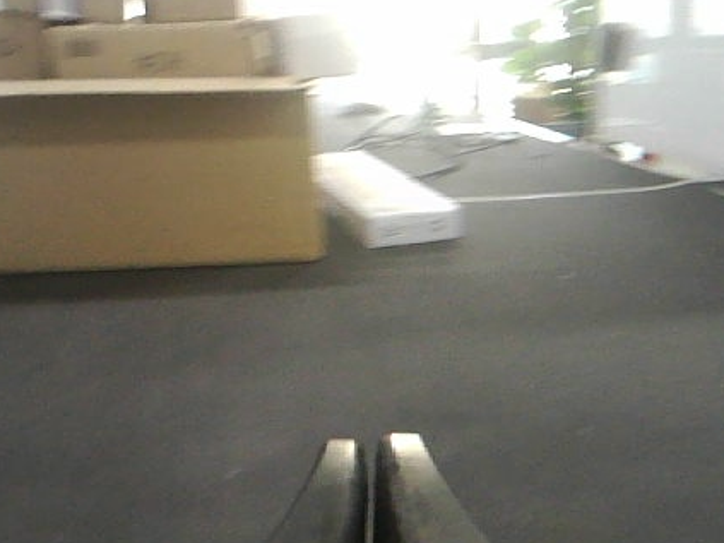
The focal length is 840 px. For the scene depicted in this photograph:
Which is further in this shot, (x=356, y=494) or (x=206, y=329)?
(x=206, y=329)

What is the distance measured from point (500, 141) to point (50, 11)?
135.4 cm

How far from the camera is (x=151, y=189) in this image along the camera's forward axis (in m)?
1.11

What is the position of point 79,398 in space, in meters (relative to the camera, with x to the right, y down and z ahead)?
(-0.251, 0.113, 0.755)

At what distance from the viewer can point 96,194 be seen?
1.10m

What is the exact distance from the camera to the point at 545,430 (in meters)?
0.67

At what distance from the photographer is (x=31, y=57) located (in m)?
1.10

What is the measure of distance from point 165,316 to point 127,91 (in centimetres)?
27.1

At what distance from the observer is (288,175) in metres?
1.12

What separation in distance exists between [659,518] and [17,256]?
873 millimetres

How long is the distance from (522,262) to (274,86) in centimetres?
39.9

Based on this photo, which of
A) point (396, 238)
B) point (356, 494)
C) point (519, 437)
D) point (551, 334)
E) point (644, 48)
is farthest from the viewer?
point (644, 48)

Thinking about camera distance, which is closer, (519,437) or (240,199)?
(519,437)

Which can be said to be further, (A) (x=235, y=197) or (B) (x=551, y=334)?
(A) (x=235, y=197)

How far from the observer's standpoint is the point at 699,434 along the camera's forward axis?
2.172 feet

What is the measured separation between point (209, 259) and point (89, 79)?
275mm

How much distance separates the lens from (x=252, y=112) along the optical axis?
3.587 ft

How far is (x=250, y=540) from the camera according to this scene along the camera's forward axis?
537mm

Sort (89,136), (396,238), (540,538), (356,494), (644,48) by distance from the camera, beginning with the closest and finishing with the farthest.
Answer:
(356,494) → (540,538) → (89,136) → (396,238) → (644,48)

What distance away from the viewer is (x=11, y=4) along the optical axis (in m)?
1.11

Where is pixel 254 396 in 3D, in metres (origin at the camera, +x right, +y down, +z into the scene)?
(-0.096, 0.111, 0.746)

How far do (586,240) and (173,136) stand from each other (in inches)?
23.63

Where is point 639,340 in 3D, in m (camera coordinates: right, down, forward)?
(0.282, 0.070, 0.858)
